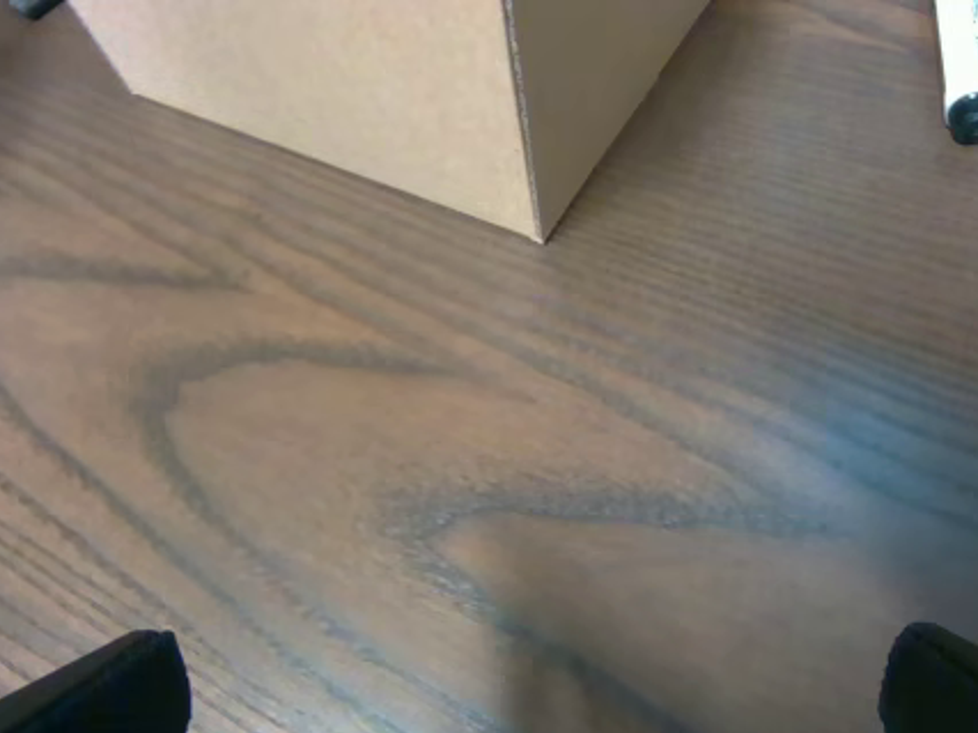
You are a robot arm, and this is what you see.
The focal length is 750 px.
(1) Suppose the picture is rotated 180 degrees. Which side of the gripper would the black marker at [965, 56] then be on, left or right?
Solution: Left.
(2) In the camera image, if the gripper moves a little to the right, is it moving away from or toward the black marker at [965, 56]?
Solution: Toward.
